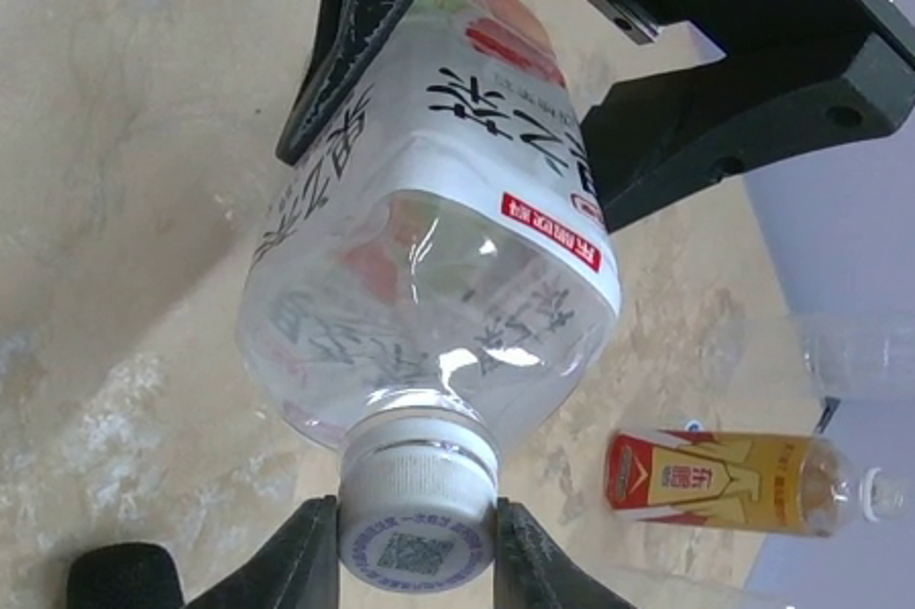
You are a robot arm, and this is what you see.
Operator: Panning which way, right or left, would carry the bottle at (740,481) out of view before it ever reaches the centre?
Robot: left
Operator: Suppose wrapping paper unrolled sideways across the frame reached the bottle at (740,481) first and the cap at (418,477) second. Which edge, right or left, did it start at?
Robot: right
